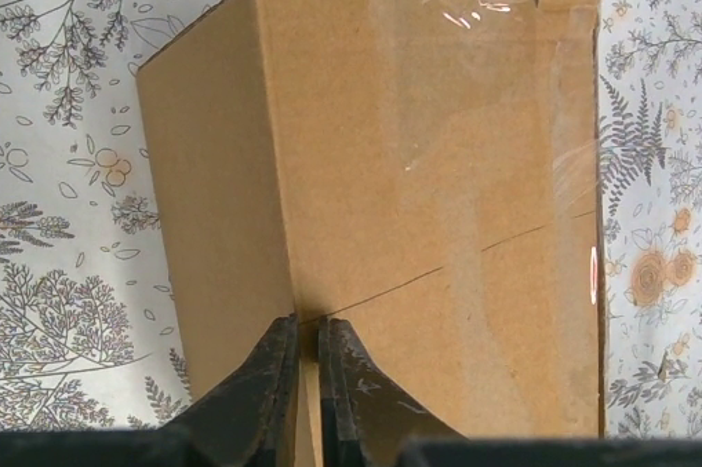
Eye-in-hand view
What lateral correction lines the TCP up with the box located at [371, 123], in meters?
0.014 right
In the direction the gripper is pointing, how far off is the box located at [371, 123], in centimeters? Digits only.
3.8
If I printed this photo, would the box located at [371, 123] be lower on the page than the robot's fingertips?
no
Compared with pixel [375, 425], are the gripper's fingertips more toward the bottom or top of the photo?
top
